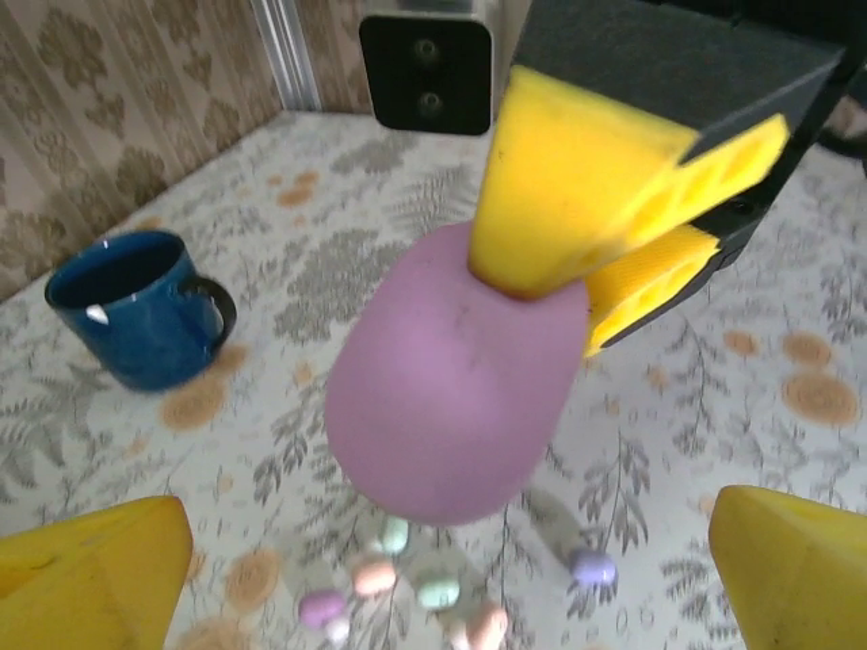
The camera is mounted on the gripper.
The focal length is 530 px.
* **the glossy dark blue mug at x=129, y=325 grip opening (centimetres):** 11.6
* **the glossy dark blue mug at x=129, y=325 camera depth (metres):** 0.328
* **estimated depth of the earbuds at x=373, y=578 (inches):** 9.9
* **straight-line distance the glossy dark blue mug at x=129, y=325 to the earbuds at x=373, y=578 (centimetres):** 21.6
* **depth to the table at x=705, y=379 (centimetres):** 33.0
